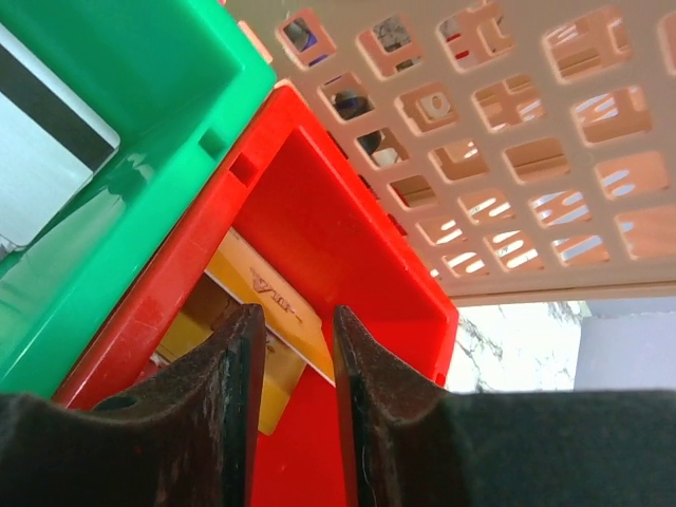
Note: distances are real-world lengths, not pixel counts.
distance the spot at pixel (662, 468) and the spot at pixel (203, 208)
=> around 0.099 m
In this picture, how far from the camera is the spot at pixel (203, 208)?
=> around 0.110 m
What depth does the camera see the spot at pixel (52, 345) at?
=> around 0.083 m
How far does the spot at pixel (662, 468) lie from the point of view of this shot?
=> around 0.031 m
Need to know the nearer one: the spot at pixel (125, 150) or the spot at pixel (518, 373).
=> the spot at pixel (125, 150)
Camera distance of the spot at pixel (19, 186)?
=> around 0.141 m
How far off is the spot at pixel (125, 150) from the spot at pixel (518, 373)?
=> around 0.387 m
